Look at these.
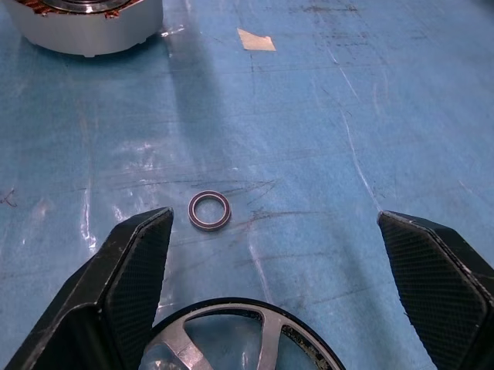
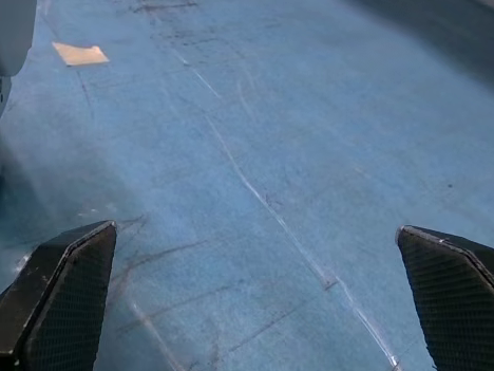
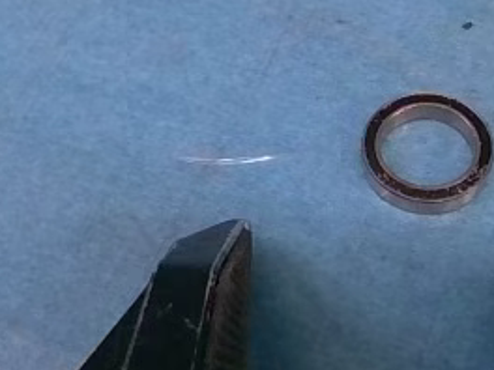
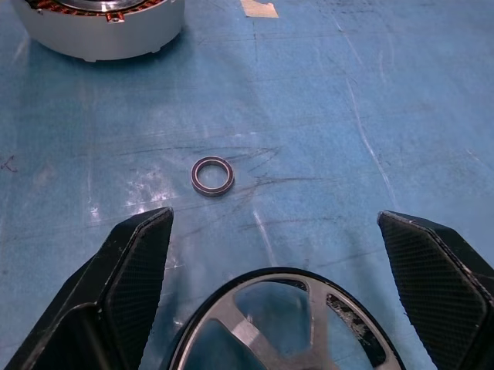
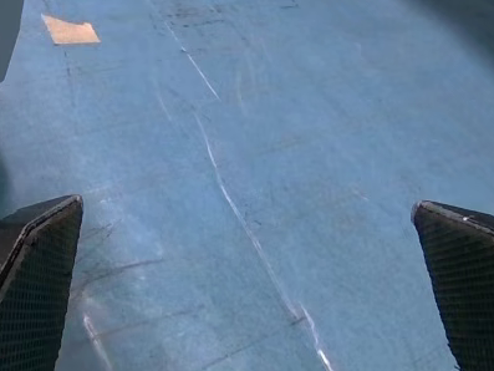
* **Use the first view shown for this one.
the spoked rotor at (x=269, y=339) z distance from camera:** 4.4 inches.
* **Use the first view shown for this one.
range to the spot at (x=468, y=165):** 7.6 inches.
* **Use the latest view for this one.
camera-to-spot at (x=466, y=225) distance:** 3.6 inches.
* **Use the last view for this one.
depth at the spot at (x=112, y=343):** 6.4 inches.
